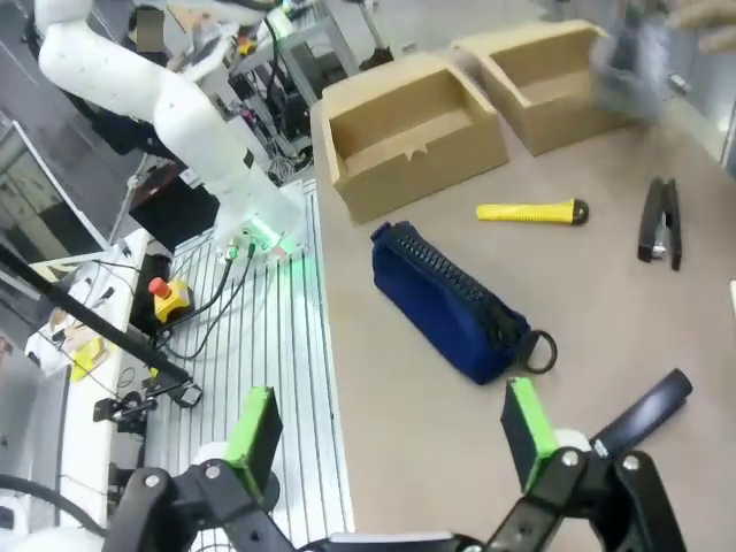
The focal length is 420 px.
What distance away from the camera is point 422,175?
55.2cm

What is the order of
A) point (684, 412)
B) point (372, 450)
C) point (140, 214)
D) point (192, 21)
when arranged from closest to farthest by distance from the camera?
point (684, 412)
point (372, 450)
point (140, 214)
point (192, 21)

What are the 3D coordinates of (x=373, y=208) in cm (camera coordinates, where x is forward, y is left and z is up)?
(58.7, -0.7, 10.6)

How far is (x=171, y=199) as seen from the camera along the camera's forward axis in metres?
2.090

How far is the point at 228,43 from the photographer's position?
86.33 inches

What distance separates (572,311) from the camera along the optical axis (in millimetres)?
404

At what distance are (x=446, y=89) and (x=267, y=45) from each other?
1708 millimetres

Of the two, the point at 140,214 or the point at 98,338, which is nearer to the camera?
the point at 98,338

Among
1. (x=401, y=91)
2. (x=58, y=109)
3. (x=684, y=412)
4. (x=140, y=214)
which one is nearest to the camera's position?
(x=684, y=412)

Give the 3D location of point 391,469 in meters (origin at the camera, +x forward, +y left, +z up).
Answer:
(0.390, -0.023, -0.189)

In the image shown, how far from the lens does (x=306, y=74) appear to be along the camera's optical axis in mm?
2138

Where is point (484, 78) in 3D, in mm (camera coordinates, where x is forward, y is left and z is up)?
(608, -192, 336)

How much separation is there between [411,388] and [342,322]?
132 millimetres

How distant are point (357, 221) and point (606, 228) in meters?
0.343

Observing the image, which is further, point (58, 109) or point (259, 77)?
point (58, 109)

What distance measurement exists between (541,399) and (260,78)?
230.7 cm

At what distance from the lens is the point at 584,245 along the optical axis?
43.9 cm

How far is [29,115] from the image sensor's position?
2.586 meters

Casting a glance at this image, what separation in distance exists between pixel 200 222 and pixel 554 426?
2280 mm

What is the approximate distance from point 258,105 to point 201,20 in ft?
3.636

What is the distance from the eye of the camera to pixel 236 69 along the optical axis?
1964mm

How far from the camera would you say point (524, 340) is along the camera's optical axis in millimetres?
348
